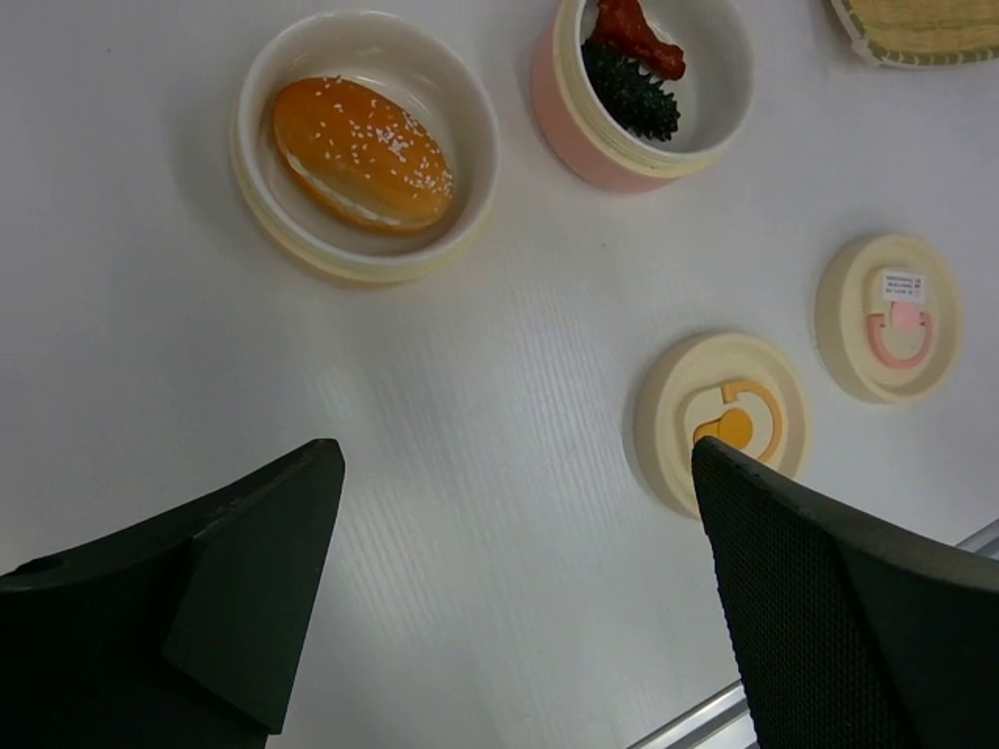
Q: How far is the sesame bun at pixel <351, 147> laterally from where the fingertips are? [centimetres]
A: 6.5 cm to the left, approximately.
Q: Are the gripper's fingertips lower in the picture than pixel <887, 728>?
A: No.
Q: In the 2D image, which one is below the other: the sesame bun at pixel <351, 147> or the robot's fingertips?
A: In the 2D image, the robot's fingertips are below the sesame bun at pixel <351, 147>.
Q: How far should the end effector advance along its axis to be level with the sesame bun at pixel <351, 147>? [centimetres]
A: Something like 14.6 cm.
